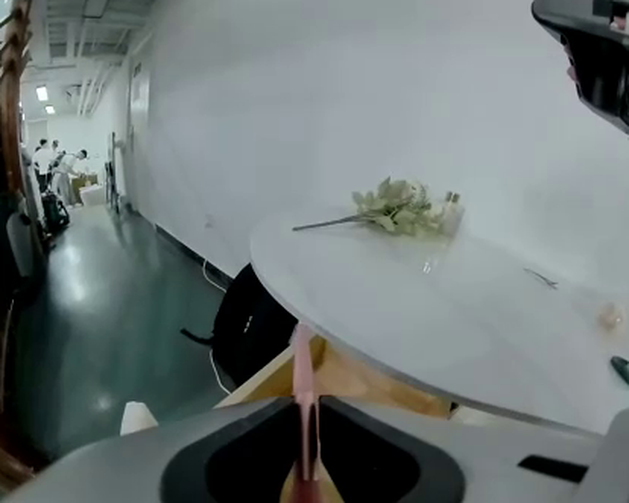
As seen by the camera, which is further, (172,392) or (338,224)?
(172,392)

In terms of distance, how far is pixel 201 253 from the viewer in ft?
5.427

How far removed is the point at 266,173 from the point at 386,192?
2.383 feet

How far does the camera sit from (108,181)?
2790 millimetres

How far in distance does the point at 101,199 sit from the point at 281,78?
4154mm

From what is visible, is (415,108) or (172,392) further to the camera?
(172,392)

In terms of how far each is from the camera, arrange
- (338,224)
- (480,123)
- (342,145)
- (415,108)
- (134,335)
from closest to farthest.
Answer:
(338,224), (480,123), (415,108), (342,145), (134,335)

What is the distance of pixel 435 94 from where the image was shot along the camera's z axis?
0.551 meters

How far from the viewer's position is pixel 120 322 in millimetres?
1230

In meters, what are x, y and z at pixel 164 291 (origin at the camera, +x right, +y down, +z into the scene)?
(-1.132, 0.273, 1.517)

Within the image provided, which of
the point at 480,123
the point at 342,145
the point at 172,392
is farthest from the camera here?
the point at 172,392

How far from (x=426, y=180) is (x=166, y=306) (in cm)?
166.1

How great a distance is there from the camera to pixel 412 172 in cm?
64.7

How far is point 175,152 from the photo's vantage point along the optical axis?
1583mm

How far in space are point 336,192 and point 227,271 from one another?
38.57 inches

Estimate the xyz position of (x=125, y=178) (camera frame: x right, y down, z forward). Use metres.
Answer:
(-2.949, -1.255, 2.966)

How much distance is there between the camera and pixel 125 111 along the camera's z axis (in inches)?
88.16

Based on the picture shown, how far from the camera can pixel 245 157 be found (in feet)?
3.574

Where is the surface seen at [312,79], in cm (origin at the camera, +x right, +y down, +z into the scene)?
(-0.3, -64.3, 77.1)

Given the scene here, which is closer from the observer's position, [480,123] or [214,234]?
[480,123]

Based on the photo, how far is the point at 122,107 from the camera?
2.273 meters

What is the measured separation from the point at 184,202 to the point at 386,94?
5.238 ft

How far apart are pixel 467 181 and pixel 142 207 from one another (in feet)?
10.975
